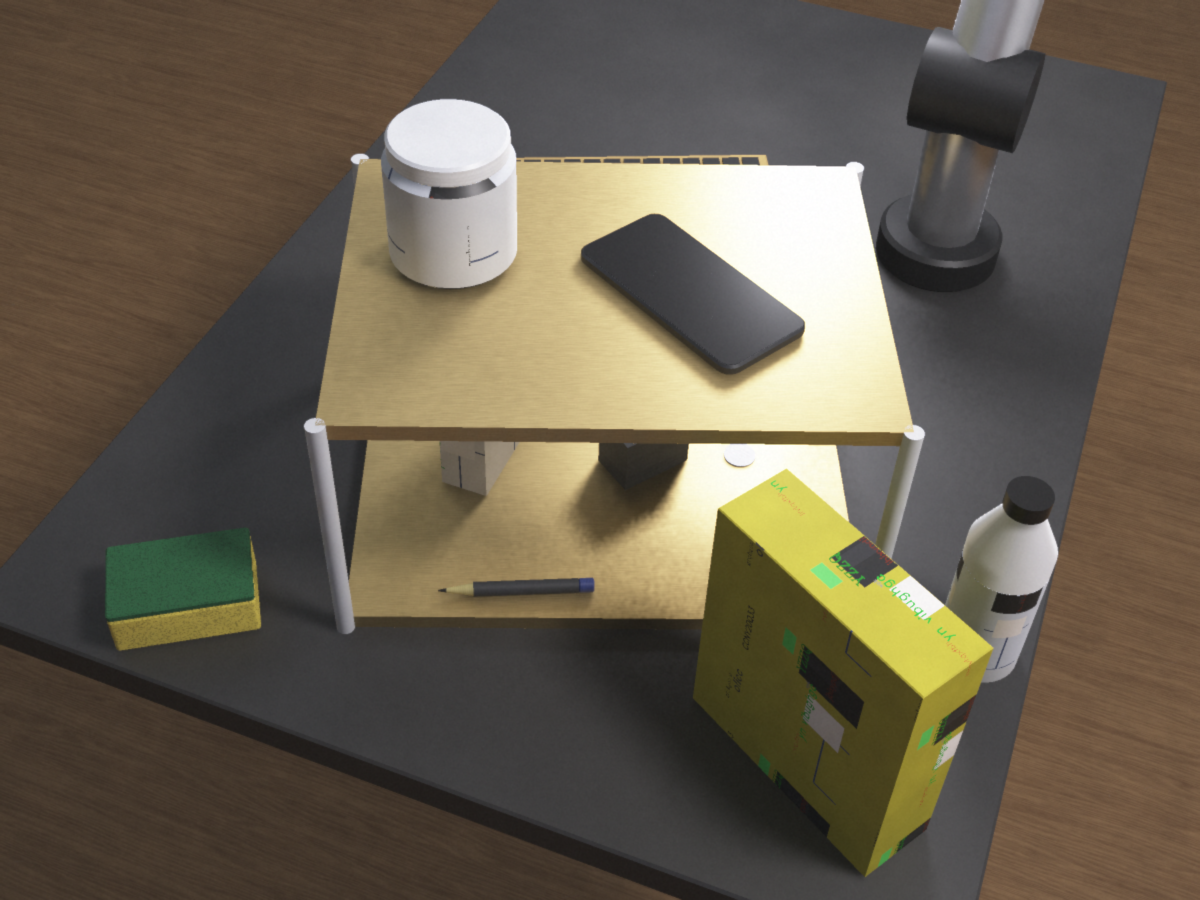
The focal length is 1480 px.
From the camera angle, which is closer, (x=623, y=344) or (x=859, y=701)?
(x=859, y=701)

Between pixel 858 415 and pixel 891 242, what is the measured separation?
439mm

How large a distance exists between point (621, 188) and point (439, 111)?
0.167m

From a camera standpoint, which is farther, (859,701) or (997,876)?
(997,876)

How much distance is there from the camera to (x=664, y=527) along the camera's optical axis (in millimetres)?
1104

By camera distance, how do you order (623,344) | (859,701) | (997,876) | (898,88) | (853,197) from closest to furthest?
(859,701) < (623,344) < (853,197) < (898,88) < (997,876)

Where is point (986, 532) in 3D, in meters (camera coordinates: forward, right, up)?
(0.955, 0.249, -0.053)

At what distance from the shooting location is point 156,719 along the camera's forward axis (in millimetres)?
1880

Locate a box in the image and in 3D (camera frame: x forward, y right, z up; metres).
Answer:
(833, 668), at (0.845, 0.133, -0.124)

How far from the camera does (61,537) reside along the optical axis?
3.597 feet

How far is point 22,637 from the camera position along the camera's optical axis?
3.414ft

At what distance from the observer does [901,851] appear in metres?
0.939

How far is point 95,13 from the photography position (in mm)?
3047

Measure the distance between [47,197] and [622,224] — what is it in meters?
1.877

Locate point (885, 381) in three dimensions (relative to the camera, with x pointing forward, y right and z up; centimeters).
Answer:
(94.4, 18.2, 4.4)

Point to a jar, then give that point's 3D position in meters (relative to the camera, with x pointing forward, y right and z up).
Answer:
(450, 193), at (0.934, -0.094, 0.161)

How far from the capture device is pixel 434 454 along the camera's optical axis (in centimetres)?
114.9

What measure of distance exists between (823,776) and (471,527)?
331 millimetres

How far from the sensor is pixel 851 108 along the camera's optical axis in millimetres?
1521
